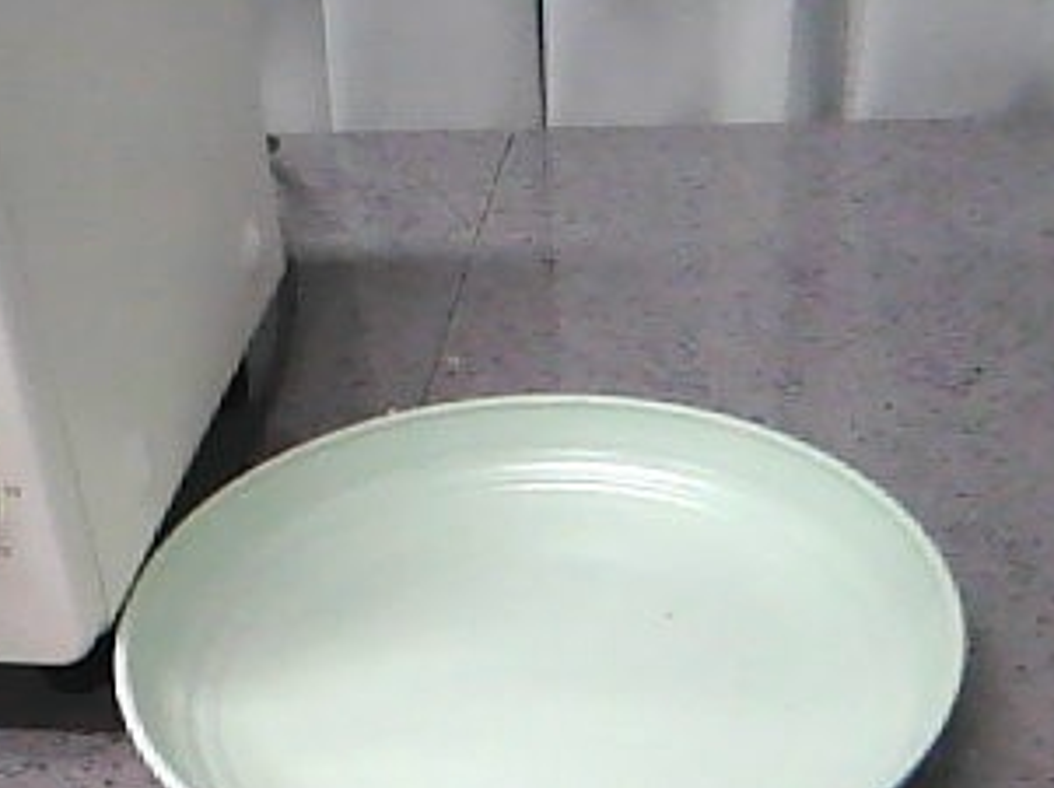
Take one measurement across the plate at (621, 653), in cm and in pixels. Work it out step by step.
Actual span ≈ 18.8 cm
Edge pixels: (117, 665), (961, 665)
Span in the image = 961 - 117 = 844 px
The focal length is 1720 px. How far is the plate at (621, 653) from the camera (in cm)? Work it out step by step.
Depth = focal length · actual span / span in the image = 1720 · 18.8 / 844 = 38.3 cm
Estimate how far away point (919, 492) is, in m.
0.48
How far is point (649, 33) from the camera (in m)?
0.69
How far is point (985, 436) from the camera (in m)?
0.50
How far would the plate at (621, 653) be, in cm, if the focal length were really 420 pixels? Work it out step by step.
Depth = focal length · actual span / span in the image = 420 · 18.8 / 844 = 9.4 cm
